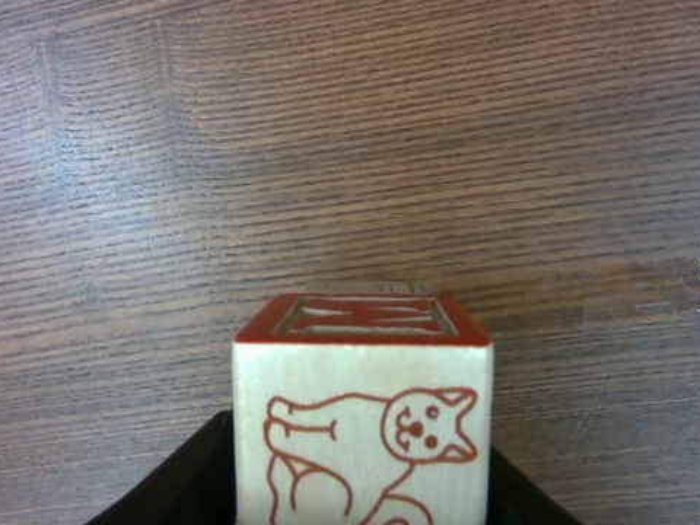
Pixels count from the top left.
| side offset the whitish wooden cube at [365, 366] | right: 0.3 centimeters |
| the whitish wooden cube at [365, 366] up/down from approach axis (gripper frame) | up: 3.6 centimeters |
| estimated depth of the whitish wooden cube at [365, 366] | 5.7 centimeters |
